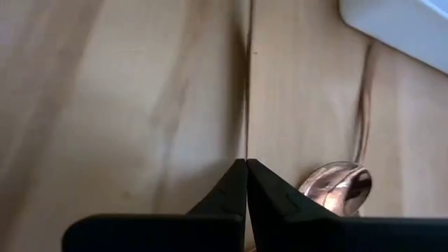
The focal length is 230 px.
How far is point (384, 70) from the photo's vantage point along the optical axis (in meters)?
0.195

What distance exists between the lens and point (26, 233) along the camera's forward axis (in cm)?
7.7

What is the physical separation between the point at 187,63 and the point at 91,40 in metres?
0.043

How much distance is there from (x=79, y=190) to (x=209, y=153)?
5.5 centimetres

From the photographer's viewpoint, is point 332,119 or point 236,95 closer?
point 236,95

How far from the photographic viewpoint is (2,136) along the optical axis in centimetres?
7.9

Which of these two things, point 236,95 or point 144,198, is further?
point 236,95

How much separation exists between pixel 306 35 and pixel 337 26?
0.128 feet

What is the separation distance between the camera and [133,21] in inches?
4.18

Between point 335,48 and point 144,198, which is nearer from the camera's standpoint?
point 144,198

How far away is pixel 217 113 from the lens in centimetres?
11.7

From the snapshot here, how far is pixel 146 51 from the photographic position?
0.106 metres

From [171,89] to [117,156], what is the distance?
0.127 feet

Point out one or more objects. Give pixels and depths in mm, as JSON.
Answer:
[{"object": "spoon bowl", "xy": [336, 188], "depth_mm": 127}]

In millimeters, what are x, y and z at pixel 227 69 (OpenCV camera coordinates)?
(1, -32, 124)

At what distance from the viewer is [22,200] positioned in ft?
0.256

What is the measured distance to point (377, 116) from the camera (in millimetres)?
179

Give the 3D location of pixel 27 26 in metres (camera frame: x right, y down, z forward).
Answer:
(-0.076, -0.039, 0.087)
